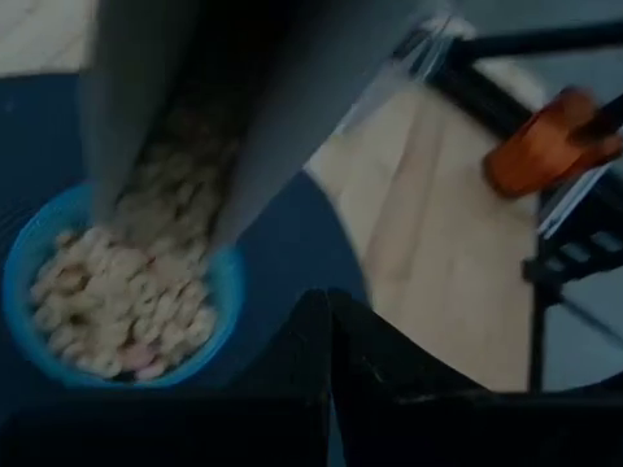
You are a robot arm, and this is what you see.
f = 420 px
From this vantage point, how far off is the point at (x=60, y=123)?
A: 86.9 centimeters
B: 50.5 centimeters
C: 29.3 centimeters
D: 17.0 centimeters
C
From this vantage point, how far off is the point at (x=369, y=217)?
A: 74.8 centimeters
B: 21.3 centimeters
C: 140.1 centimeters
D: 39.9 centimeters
D
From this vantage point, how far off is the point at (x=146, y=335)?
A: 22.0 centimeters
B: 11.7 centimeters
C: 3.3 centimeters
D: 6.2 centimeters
A
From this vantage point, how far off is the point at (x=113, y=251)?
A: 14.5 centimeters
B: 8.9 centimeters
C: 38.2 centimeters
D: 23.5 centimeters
D
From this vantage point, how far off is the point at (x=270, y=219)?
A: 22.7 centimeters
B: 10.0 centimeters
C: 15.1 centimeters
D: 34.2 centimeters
D
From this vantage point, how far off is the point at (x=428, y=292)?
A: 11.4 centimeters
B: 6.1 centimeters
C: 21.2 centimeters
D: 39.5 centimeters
D
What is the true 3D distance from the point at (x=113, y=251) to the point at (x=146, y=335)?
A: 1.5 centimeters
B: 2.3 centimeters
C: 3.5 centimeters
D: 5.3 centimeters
D
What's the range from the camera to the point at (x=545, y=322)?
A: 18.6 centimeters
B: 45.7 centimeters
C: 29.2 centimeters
B
